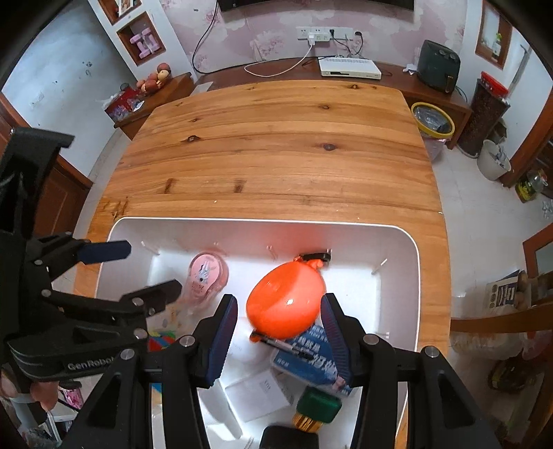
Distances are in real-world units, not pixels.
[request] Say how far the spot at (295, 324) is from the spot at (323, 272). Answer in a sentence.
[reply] The real-world distance between the spot at (295, 324) and the spot at (323, 272) is approximately 0.083 m.
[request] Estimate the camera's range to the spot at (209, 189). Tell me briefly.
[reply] The depth of the spot at (209, 189) is 0.293 m.
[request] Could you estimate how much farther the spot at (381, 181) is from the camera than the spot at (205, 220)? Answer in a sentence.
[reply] Measured from the camera, the spot at (381, 181) sits behind the spot at (205, 220) by 0.081 m.
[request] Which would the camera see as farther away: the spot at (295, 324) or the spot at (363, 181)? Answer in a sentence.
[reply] Of the spot at (295, 324) and the spot at (363, 181), the more distant from the viewpoint is the spot at (363, 181).
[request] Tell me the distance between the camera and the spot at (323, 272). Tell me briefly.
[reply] The camera depth at the spot at (323, 272) is 0.224 m.
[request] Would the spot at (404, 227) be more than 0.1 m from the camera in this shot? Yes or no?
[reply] yes
